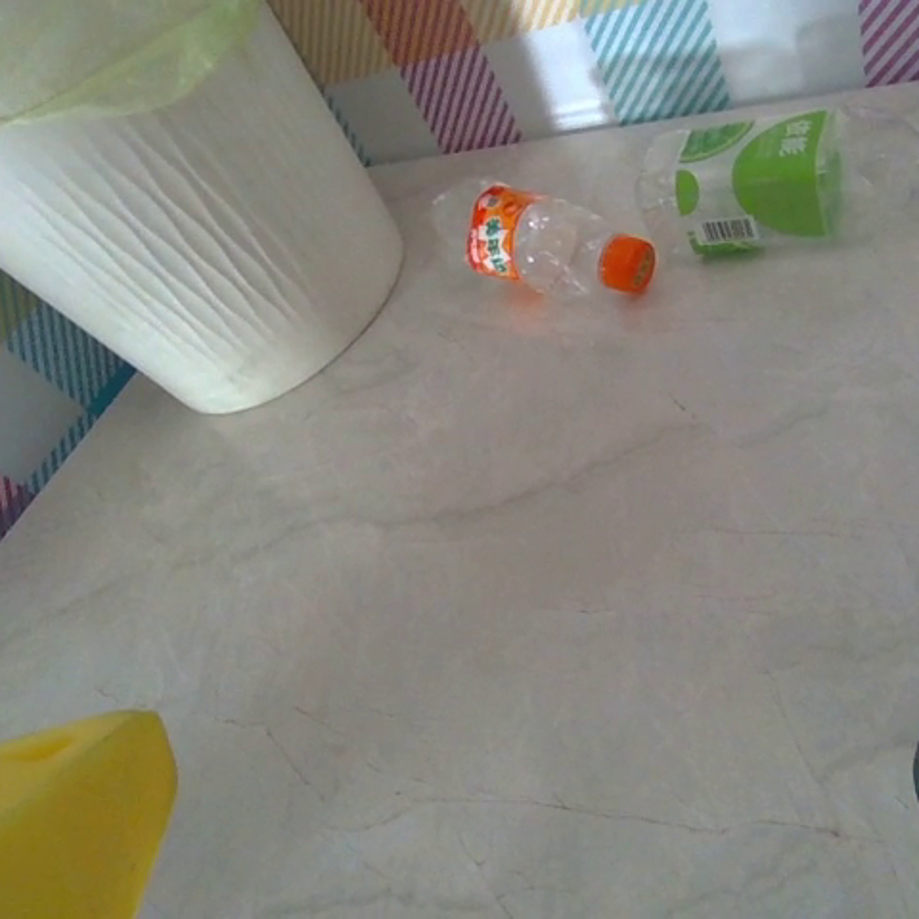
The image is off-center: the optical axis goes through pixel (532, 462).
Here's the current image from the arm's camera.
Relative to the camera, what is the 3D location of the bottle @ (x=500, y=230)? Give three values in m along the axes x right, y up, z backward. (-0.019, 0.137, -0.445)
